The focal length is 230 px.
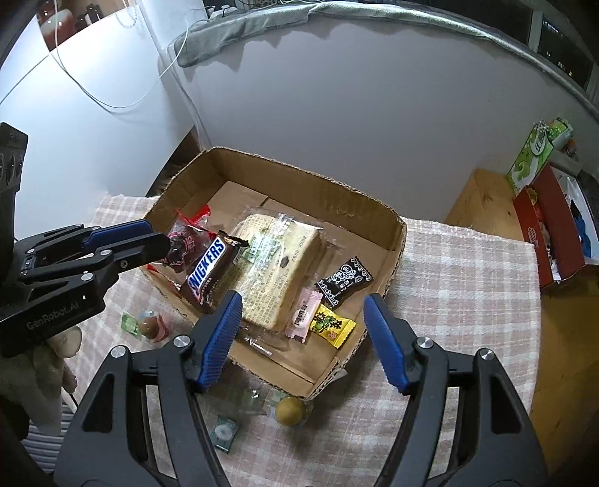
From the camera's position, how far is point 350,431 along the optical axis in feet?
0.503

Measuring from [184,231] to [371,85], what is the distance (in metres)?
0.544

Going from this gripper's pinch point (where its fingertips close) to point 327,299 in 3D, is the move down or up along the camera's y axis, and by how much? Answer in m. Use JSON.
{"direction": "down", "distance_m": 0.022}

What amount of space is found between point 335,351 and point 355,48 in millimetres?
584

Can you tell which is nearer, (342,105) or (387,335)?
(387,335)

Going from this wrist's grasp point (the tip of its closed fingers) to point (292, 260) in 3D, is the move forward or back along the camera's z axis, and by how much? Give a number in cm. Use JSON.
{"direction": "forward", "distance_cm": 7.6}

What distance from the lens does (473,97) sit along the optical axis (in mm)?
385

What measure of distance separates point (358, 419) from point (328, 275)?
0.489 ft

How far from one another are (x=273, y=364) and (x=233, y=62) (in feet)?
2.211

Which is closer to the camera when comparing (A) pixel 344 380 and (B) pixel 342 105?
(A) pixel 344 380

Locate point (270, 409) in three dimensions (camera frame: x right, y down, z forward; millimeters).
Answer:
(-30, 165, 175)

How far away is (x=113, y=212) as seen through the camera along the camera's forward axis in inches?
13.68

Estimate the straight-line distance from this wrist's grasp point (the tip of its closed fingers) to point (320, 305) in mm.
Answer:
85

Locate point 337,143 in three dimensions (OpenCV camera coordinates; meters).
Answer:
(0.114, -0.288, 0.667)

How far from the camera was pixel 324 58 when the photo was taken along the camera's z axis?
17.06 inches

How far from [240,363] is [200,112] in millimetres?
774

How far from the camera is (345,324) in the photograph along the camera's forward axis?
0.631 feet

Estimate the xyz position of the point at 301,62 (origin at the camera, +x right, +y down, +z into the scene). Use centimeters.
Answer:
(0.1, -43.3, 45.5)

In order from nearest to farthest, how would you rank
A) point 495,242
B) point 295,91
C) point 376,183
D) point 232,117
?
point 495,242 → point 295,91 → point 232,117 → point 376,183

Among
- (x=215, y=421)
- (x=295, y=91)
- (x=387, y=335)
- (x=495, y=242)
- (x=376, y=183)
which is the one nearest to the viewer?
(x=387, y=335)

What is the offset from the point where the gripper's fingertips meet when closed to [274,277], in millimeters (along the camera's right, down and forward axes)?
(-24, -1, 71)

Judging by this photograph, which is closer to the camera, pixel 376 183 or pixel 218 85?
pixel 218 85

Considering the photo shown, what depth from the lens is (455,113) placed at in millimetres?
449

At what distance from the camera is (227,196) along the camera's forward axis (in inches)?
11.85

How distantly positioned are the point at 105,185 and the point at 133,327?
1.315 ft

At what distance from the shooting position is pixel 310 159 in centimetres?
75.4

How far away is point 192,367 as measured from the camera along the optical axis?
64 mm
